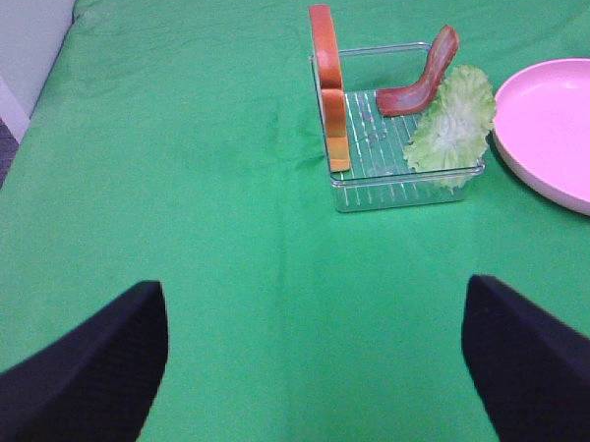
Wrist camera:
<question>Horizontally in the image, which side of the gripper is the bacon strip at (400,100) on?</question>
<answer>right</answer>
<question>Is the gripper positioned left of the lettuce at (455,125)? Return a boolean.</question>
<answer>true</answer>
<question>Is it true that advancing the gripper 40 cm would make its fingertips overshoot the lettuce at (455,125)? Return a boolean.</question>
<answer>true</answer>
